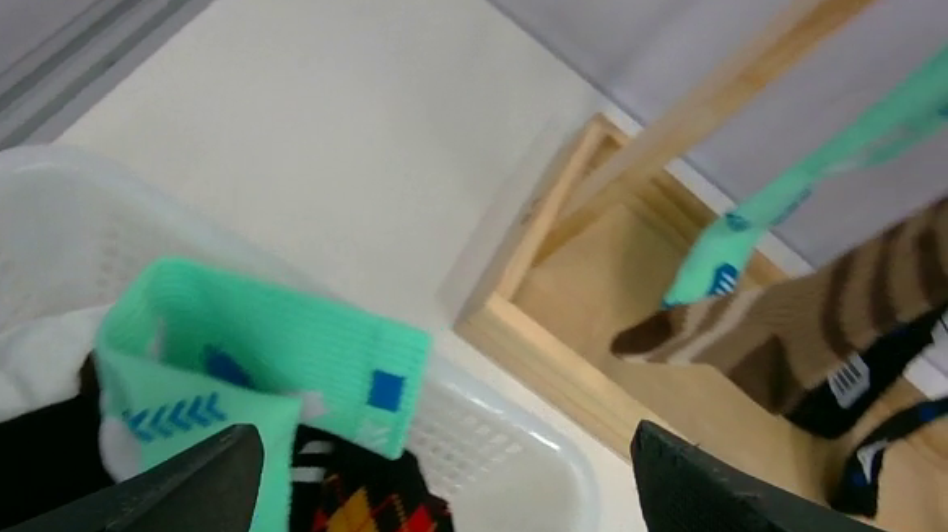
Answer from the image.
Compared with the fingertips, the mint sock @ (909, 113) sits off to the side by thirty centimetres right.
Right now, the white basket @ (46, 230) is twenty-six centimetres from the gripper tips.
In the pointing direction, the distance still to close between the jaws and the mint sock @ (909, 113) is thirty centimetres.
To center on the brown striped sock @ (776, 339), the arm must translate right.
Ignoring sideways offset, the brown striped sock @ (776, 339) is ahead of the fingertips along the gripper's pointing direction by fourteen centimetres.
